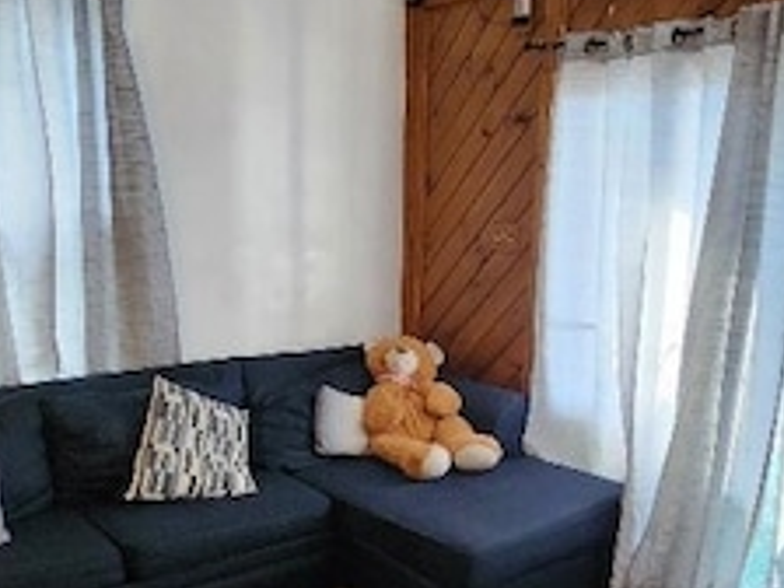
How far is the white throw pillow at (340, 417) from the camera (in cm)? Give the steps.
Edge pixels: (335, 387), (335, 457)
True size ≈ 29.6 cm
Size in pixels = 457 - 387 = 70 px
Focal length ≈ 890 px
Depth = focal length * true size / size in pixels = 890 * 29.6 / 70 = 376.3 cm
